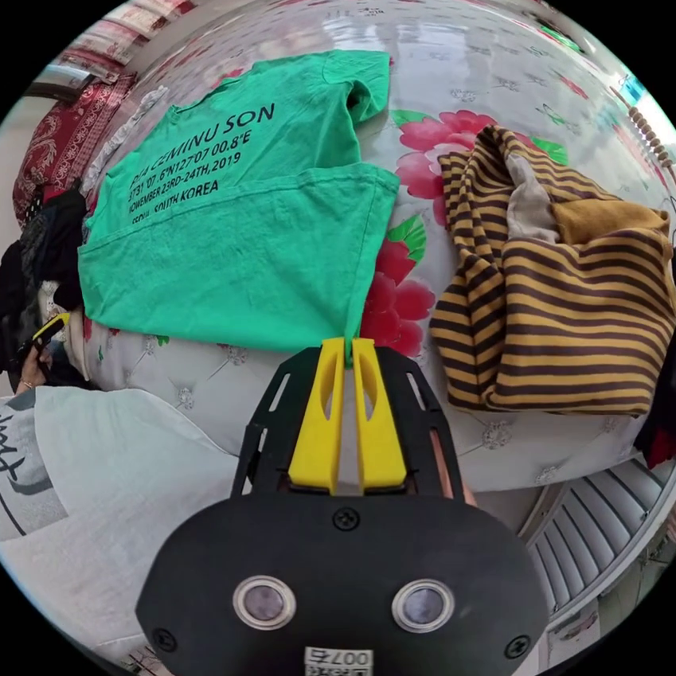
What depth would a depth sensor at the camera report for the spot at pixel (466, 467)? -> The camera is 7.2 in from the spot at pixel (466, 467).
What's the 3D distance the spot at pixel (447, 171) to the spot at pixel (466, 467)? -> I get 11.2 in.
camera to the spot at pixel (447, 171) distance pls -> Looks like 6.1 in.
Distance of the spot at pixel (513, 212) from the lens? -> Close to 4.9 in.
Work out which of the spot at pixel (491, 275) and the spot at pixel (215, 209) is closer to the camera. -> The spot at pixel (491, 275).
